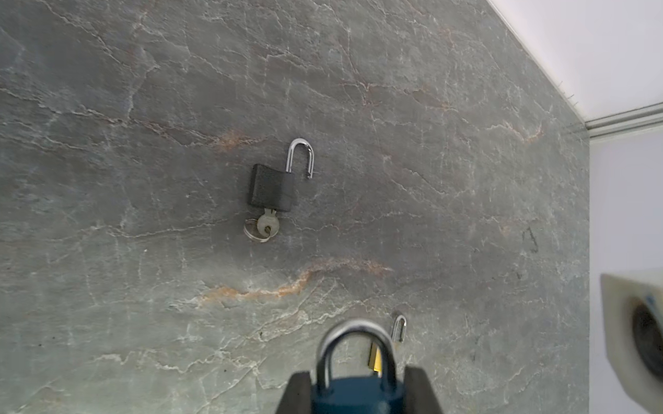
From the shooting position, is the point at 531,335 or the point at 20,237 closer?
the point at 20,237

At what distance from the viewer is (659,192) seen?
0.617 meters

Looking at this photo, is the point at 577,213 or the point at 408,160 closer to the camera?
the point at 408,160

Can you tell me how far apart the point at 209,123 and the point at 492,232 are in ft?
1.206

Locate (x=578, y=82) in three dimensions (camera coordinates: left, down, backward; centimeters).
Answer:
(-47.9, -22.6, -64.8)

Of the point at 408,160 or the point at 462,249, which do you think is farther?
the point at 462,249

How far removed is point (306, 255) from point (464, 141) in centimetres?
26.3

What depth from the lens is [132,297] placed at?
0.216 metres

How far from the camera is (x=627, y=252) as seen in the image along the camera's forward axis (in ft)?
2.018

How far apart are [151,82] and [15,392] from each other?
0.564ft

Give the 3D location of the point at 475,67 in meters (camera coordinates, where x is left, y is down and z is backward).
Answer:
(-0.197, -0.179, -0.463)

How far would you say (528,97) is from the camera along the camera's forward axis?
0.554 m

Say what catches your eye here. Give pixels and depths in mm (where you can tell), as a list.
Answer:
- grey stone table (59, 157): 202 mm
- black padlock (271, 188): 260 mm
- brass padlock (376, 356)

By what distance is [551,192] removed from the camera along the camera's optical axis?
569 mm

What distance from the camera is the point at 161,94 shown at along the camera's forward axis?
0.768ft

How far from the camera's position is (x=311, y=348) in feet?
0.924

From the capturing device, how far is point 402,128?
1.199 ft

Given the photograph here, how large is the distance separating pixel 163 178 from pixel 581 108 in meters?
0.821
